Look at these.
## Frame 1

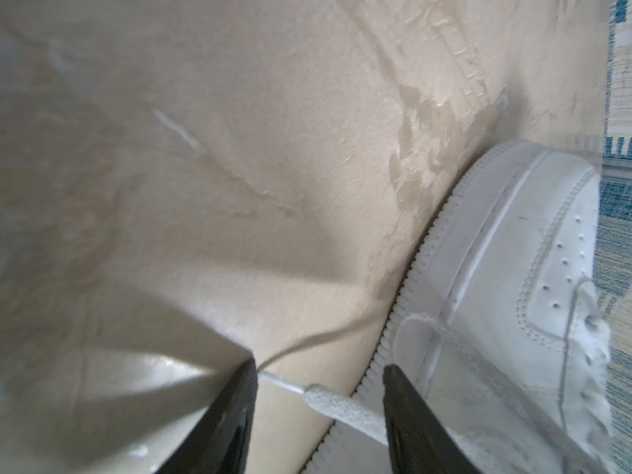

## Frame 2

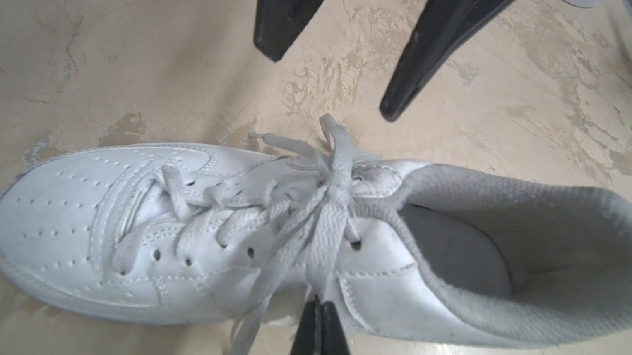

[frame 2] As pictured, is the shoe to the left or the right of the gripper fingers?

left

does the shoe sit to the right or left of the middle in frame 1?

right

